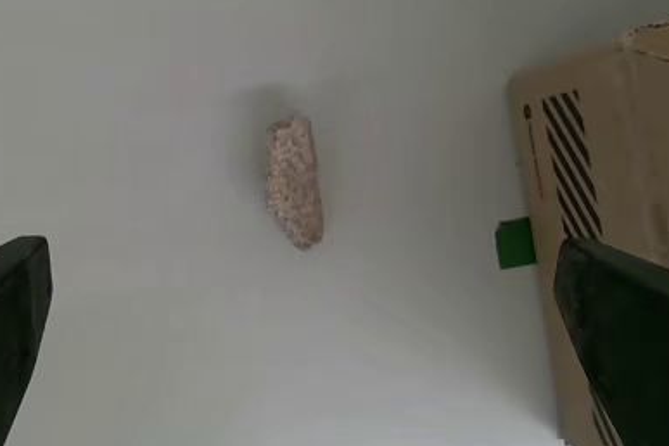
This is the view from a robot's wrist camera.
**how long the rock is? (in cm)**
6.6 cm.

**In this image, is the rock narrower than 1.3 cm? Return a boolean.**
False

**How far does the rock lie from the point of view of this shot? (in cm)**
33.1 cm.

